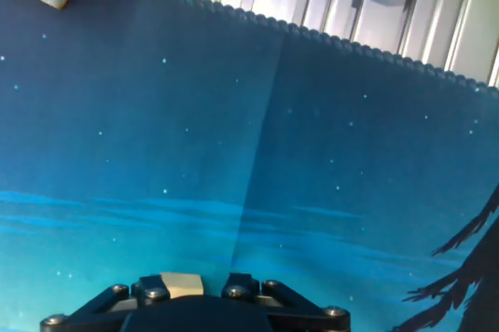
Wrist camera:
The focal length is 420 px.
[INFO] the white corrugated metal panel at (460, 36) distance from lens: 321 millimetres
